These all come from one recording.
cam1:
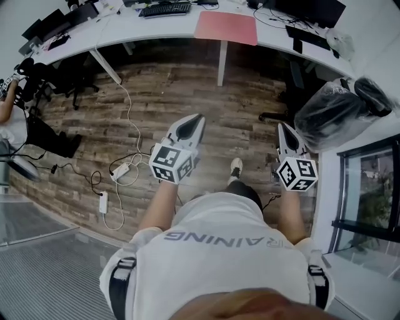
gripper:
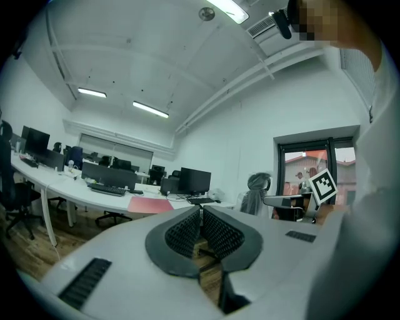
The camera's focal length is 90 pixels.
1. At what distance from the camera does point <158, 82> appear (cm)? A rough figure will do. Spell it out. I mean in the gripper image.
Two hundred thirteen centimetres
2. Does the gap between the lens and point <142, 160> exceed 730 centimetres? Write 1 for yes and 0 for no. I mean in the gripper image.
0
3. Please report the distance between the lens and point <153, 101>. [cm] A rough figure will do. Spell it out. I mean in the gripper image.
Two hundred ninety-five centimetres
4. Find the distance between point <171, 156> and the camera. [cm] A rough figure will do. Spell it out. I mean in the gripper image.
Four hundred fifty-three centimetres
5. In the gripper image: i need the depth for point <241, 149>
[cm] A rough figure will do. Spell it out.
One hundred fifty-six centimetres
